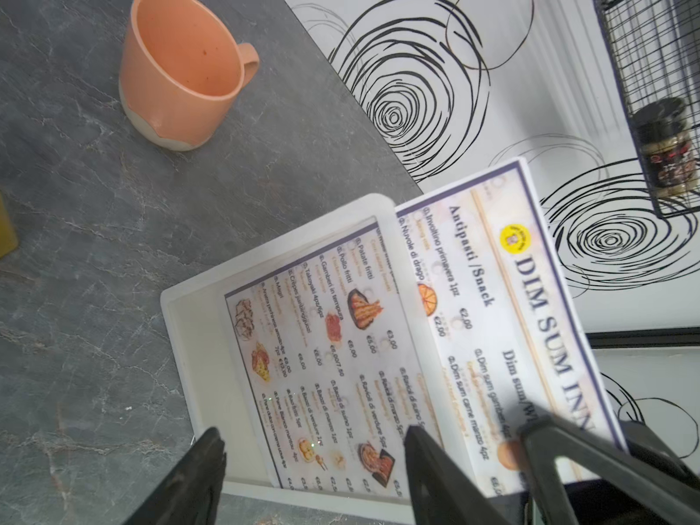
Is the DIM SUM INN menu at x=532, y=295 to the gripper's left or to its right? I'm going with right.
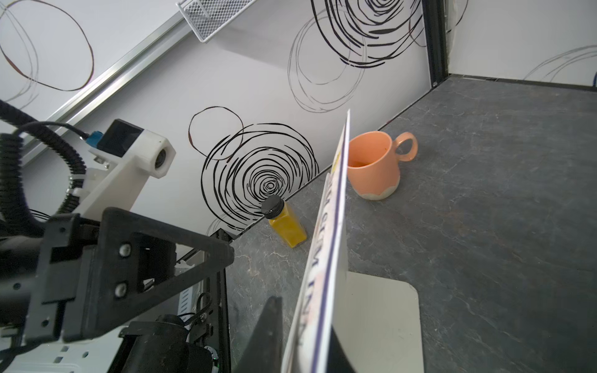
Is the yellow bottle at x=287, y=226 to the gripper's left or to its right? I'm going with left.
